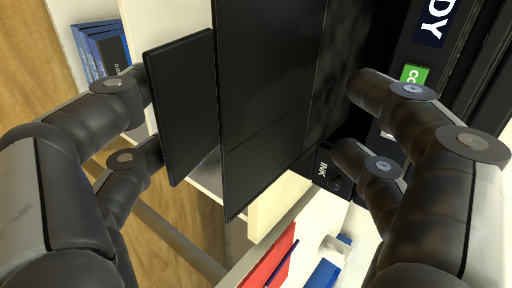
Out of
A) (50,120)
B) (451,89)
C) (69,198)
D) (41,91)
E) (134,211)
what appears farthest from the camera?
(41,91)

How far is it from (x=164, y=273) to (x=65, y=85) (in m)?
1.193

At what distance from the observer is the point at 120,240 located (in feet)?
0.309

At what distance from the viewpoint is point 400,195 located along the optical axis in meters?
0.108

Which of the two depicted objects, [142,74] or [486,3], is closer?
[142,74]

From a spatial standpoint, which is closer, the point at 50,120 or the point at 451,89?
the point at 50,120

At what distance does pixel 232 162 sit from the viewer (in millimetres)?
196

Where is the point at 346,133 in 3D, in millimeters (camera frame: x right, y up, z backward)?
(117, 14, -359)

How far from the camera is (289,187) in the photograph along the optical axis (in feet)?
1.777

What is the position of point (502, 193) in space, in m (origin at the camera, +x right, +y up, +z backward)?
(0.054, -0.011, -0.060)

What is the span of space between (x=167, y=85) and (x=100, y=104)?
0.103ft

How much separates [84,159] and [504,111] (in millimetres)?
286

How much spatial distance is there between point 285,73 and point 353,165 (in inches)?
4.00

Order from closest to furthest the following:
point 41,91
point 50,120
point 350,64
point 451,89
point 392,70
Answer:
point 50,120 < point 451,89 < point 392,70 < point 350,64 < point 41,91

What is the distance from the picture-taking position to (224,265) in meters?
2.186

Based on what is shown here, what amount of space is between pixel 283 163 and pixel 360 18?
166mm

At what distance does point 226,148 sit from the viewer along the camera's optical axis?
0.603 feet

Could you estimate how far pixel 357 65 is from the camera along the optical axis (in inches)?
12.99

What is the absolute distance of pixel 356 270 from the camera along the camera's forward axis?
4.162 ft

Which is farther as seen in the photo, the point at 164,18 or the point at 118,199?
the point at 164,18

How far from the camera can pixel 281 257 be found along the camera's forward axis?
60.1 centimetres

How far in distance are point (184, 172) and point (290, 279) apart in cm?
75.3

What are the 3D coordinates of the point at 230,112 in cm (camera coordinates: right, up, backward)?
(-1.6, 2.0, -17.2)
